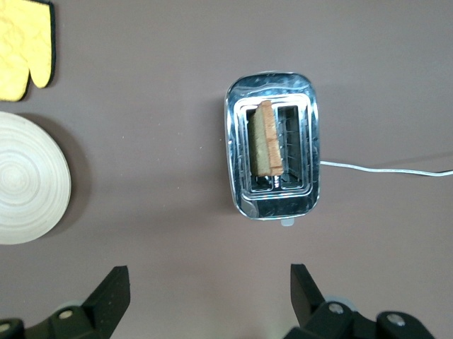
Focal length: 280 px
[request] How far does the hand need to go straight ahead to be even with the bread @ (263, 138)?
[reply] ~27 centimeters.
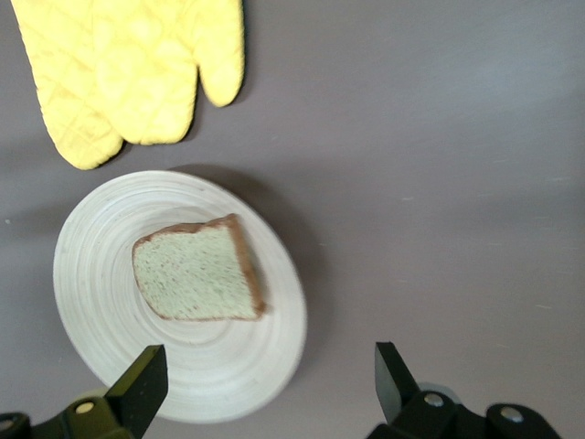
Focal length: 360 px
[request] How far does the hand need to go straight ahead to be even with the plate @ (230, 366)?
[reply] ~23 centimeters.
